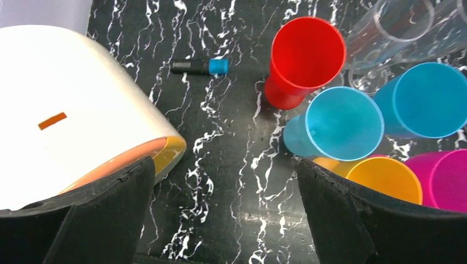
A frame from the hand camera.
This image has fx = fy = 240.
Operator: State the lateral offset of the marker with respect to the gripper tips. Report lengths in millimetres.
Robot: left: 53
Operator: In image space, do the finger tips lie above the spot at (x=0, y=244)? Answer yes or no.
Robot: yes
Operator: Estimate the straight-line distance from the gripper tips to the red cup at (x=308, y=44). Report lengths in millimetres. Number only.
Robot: 229
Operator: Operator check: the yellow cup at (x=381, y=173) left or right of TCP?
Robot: right
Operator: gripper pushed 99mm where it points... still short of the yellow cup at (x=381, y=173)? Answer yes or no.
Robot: no
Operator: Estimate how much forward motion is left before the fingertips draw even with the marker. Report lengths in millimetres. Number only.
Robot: 287
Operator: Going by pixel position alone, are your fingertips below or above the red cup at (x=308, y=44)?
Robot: below
